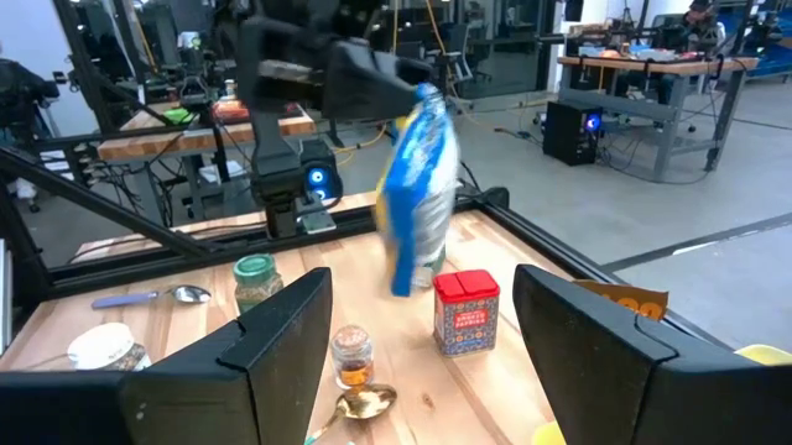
Horizontally speaking, is the red box at column 467, row 313 right of the tool tip? (Y/N) Y
you're the gripper. is the small brown jar at column 350, row 352 less than 70cm from your fingertips? (Y/N) Y
Please estimate how far the red box at column 467, row 313 lies ahead of the gripper tips along its pointing axis. No need to be exact. around 27cm
